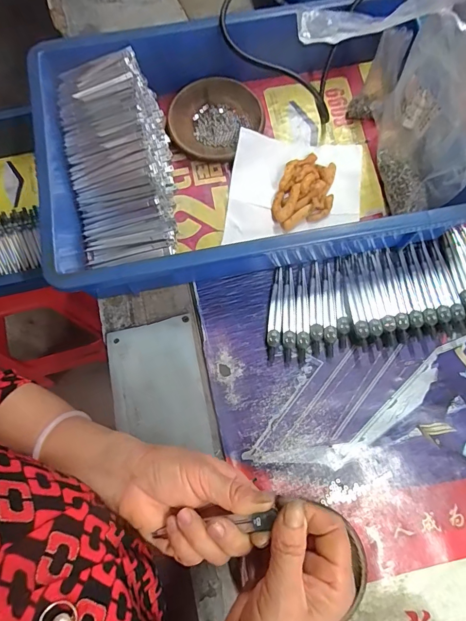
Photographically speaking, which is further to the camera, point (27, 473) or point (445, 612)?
point (445, 612)

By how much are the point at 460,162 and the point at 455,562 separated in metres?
0.381

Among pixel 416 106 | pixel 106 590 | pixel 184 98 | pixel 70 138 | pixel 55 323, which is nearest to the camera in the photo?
pixel 106 590

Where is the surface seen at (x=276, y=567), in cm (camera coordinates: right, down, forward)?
(2.8, 16.5, 21.9)

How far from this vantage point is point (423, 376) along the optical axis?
0.386 m

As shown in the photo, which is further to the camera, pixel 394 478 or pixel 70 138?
pixel 70 138

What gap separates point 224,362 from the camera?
0.399 metres

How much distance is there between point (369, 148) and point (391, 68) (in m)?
0.078

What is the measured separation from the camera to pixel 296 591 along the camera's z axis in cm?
21.1

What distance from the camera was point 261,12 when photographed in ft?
1.461

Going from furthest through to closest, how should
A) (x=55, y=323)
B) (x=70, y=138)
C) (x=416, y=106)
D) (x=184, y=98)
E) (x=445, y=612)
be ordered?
(x=55, y=323) → (x=184, y=98) → (x=70, y=138) → (x=416, y=106) → (x=445, y=612)

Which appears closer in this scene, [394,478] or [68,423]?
[68,423]

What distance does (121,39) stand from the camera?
44.3 cm

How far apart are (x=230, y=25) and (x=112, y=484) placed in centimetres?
48.2

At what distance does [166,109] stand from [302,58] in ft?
0.576

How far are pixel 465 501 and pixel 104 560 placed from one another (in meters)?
0.337

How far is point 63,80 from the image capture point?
445 mm

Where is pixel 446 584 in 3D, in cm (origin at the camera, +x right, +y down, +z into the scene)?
(20.2, 26.0, 32.0)

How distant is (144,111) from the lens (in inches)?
16.78

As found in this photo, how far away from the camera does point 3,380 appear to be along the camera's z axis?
1.141ft

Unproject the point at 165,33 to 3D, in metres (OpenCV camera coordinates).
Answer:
(-0.071, -0.294, 0.447)

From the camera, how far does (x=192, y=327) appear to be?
16.16 inches

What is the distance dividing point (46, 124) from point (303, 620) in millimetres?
492
